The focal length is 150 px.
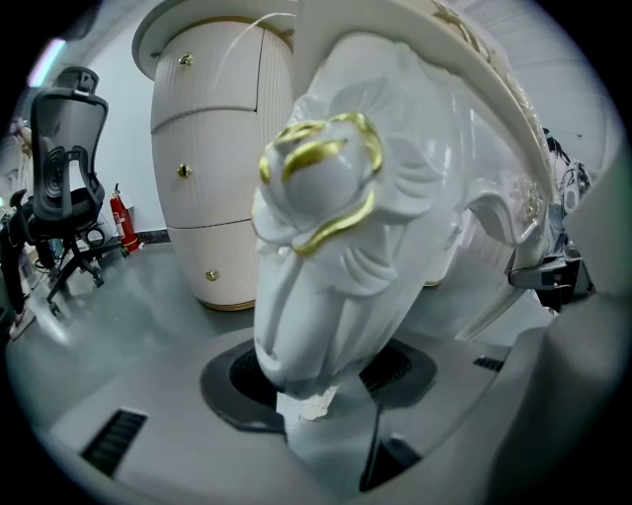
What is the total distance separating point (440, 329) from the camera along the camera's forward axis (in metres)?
0.31

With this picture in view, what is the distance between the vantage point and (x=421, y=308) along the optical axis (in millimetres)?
375

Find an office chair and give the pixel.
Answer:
(64, 148)

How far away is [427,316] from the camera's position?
0.35m

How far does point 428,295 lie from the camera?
0.40 metres

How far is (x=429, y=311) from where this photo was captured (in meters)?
0.37

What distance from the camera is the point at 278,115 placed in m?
0.17
